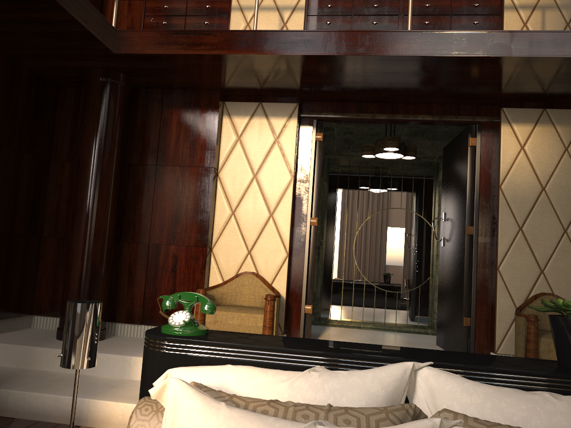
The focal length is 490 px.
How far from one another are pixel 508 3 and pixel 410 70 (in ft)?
3.87

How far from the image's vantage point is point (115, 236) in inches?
150

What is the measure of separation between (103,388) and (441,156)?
156 inches

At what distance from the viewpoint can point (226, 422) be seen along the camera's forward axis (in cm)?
81

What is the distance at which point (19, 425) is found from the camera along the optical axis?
8.22 feet

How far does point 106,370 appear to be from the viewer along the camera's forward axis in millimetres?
3036

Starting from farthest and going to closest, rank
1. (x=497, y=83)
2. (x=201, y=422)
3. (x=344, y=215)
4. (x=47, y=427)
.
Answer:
(x=344, y=215) → (x=497, y=83) → (x=47, y=427) → (x=201, y=422)

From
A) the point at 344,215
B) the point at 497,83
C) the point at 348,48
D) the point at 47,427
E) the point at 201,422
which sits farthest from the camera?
the point at 344,215

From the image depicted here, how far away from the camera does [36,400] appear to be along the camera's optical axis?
2.60 meters

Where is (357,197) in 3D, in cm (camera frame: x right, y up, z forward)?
(81, 19, 560)

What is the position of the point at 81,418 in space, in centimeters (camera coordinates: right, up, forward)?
(-105, -105, 255)

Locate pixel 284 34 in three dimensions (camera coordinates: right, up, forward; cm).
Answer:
(-1, 113, 312)

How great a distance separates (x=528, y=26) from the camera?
365cm

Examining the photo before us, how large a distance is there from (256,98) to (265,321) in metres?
1.77

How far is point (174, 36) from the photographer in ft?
10.5

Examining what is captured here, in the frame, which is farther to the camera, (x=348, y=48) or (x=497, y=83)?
(x=497, y=83)

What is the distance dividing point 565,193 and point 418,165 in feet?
7.05

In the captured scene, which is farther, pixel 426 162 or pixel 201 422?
pixel 426 162

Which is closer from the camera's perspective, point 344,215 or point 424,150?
point 424,150

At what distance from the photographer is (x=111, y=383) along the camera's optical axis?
2887 mm

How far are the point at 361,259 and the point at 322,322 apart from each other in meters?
0.83

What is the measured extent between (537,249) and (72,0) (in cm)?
337

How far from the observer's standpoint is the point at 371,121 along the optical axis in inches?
153
